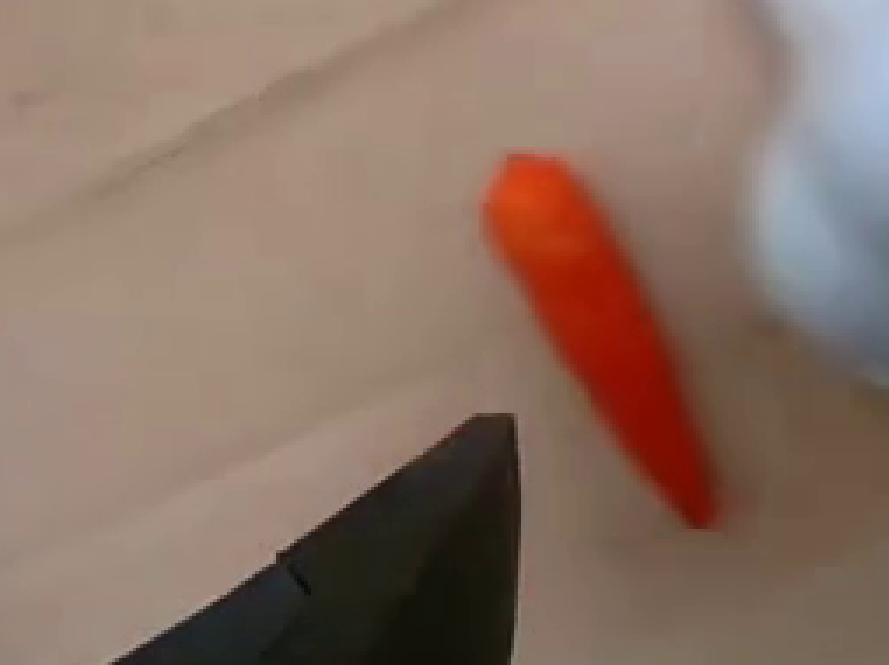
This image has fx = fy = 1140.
physical length of the small red pepper (cm) = 5.6
the small red pepper - width (cm) = 1.4
